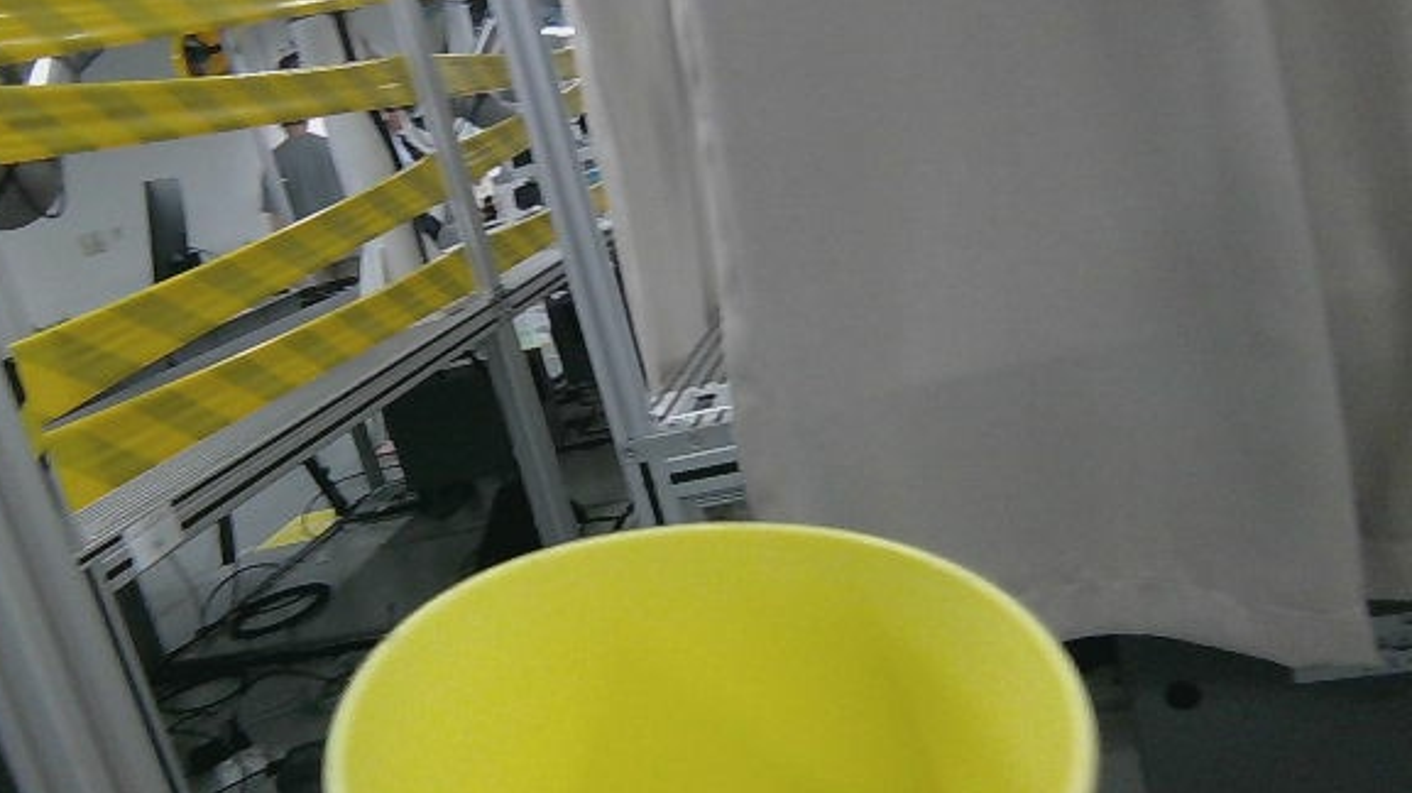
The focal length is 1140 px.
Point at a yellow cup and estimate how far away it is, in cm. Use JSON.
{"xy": [735, 728], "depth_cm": 13.8}
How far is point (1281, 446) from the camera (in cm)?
78.9
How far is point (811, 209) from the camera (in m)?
0.87
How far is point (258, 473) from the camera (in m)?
1.43
